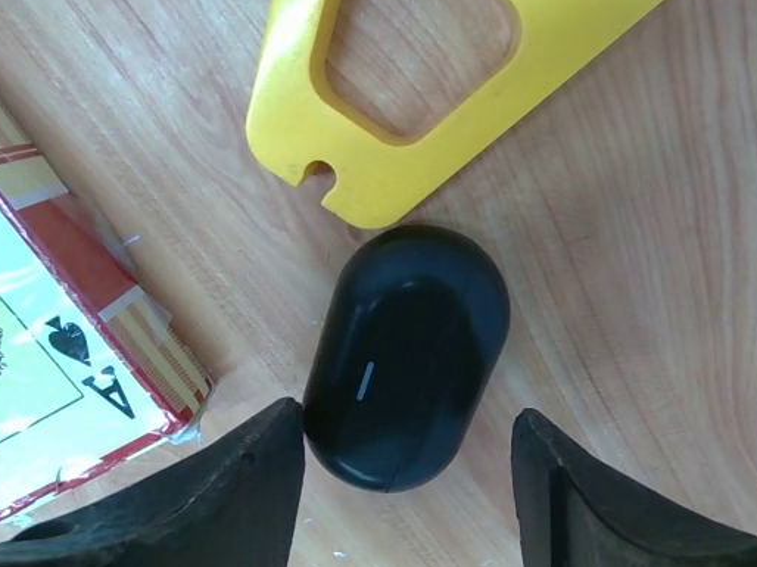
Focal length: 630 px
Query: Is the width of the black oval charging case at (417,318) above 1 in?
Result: Yes.
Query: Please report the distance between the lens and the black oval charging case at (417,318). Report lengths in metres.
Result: 0.132 m.
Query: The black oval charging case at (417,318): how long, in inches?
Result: 2.4 in.
